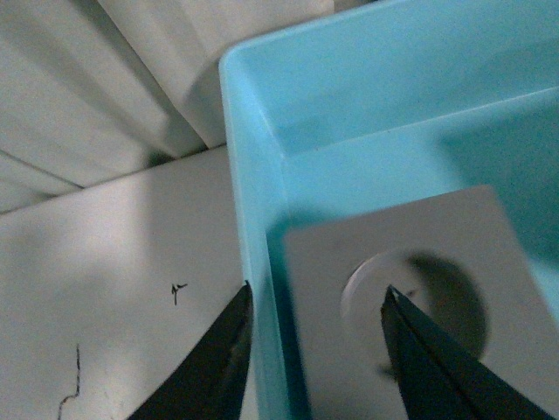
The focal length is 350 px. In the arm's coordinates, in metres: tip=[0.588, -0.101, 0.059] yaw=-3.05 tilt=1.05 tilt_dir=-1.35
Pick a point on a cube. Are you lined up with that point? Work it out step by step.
Cube: at (437, 263)
Going straight down, the gripper lands at: (322, 320)
Offset right in the picture ≈ 0.047 m
Offset up in the picture ≈ 0.022 m
Picture right, in the arm's axes = (cos(yaw), sin(yaw)) = (cos(-3.05), sin(-3.05)) = (-0.996, -0.091)
Picture up, in the arm's axes = (-sin(yaw), cos(yaw)) = (0.091, -0.996)
Move = offset right × picture right + offset up × picture up = 0.047 × (-0.996, -0.091) + 0.022 × (0.091, -0.996) = (-0.045, -0.026) m
Target = tip + move = (0.588, -0.101) + (-0.045, -0.026) = (0.543, -0.127) m
Distance to move = √((-0.045)² + (-0.026)²) = 0.052 m
Lined up (within 0.02 m)? 0.052 ≥ 0.02, so no
